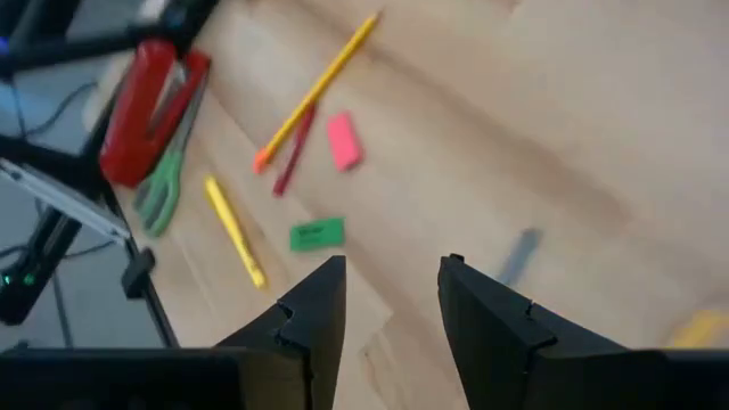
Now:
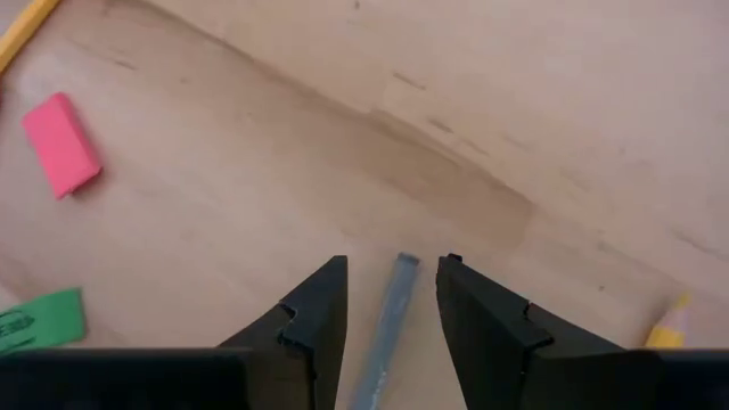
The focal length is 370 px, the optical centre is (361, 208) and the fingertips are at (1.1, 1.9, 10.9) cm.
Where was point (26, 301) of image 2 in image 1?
[318, 219]
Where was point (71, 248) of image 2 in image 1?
[342, 197]
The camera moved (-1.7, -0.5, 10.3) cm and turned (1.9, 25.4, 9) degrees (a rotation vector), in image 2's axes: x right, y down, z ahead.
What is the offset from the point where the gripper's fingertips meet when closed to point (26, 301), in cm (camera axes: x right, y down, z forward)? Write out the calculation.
In image 1: (318, 219)
Lens distortion: small
Without the rotation = (318, 219) rotated by (-1.9, -25.4, -9) degrees = (134, 257)
Disparity in x = 134 − 26 = 108 px
Pixels from centre = 134 − 361 = -227 px
Depth = (focal length × move right − pixels from centre × move ahead) ÷ disparity = (370 × (-1.7) − (-227) × 10.3) ÷ 108 = (-629 − (-2338.1)) ÷ 108 = 1709.1 ÷ 108 = 15.8 cm
Right of the camera = (x − centre x) × depth ÷ focal length = (26 − 361) × 15.8 ÷ 370 = -14.3 cm
Down from the camera = (y − centre y) × depth ÷ focal length = (301 − 208) × 15.8 ÷ 370 = 4.0 cm
Offset = (right, down, depth) − fingertips = (-14.3, 4.0, 15.8) − (1.1, 1.9, 10.9) = (-15.4, 2.1, 4.9) cm
Is that point where the fingertips would close? no
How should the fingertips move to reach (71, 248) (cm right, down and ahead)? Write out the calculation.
In image 1: (342, 197)
Lens distortion: small
Without the rotation = (342, 197) rotated by (-1.9, -25.4, -9) degrees = (161, 227)
Disparity in x = 161 − 71 = 90 px
Pixels from centre = 161 − 361 = -200 px
Depth = (focal length × move right − pixels from centre × move ahead) ÷ disparity = (370 × (-1.7) − (-200) × 10.3) ÷ 90 = (-629 − (-2060)) ÷ 90 = 1431 ÷ 90 = 15.9 cm
Right of the camera ≈ -12.6 cm
Down from the camera ≈ 1.8 cm
Offset = (right, down, depth) − fingertips = (-12.6, 1.8, 15.9) − (1.1, 1.9, 10.9) = (-13.7, -0.1, 5.0) cm
Is that point where the fingertips would close? no
